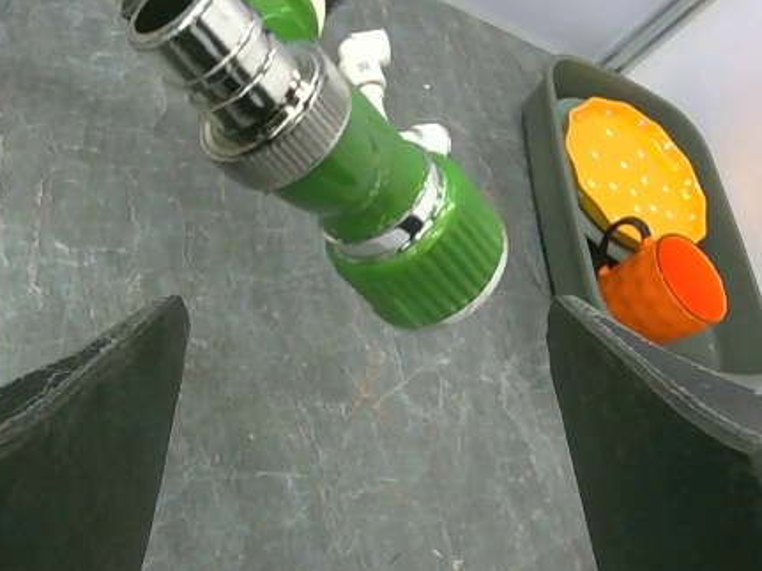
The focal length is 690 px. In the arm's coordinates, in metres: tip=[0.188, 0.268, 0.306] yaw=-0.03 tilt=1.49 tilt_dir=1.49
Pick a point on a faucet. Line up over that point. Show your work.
Faucet: pixel (372, 198)
Spot straight below the gripper: (368, 322)
Gap right in the picture: about -0.016 m
Gap up in the picture: about 0.009 m
Picture right, in the arm's axes = (cos(yaw), sin(yaw)) = (cos(-0.03), sin(-0.03)) = (1.000, -0.030)
Picture up, in the arm's axes = (-sin(yaw), cos(yaw)) = (0.030, 1.000)
Move = gap right * picture right + gap up * picture up = -0.016 * (1.000, -0.030) + 0.009 * (0.030, 1.000) = (-0.016, 0.009) m
Target = tip + move = (0.188, 0.268) + (-0.016, 0.009) = (0.172, 0.277) m
Length of the move = sqrt((-0.016)^2 + 0.009^2) = 0.018 m
Already lined up (within 0.02 m)? 0.018 < 0.02, so yes
